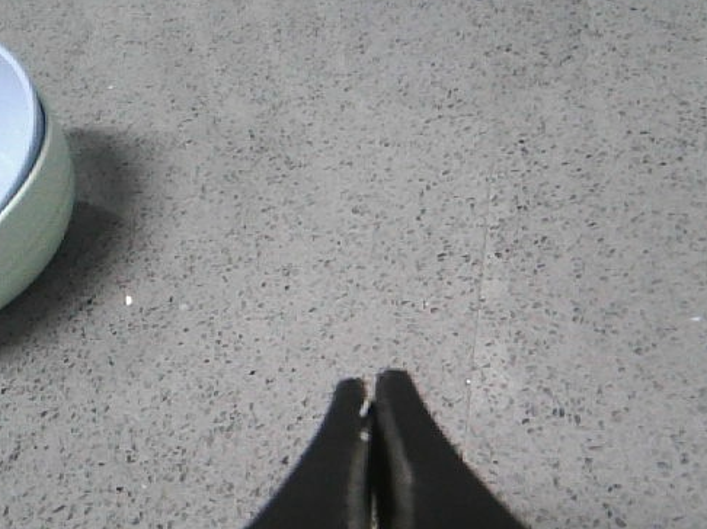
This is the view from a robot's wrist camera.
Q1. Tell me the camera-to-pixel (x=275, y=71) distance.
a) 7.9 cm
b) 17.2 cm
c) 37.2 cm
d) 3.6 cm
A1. c

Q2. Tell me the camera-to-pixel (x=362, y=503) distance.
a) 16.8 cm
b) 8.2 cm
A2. b

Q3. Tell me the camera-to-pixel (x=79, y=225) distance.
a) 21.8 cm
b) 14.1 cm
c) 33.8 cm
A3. c

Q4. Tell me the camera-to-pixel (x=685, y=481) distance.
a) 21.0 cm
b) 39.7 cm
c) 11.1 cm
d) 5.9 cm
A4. a

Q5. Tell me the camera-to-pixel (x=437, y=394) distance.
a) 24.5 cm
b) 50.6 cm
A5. a

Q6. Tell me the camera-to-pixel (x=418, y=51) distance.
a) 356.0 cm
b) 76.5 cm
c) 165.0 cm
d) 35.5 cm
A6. d

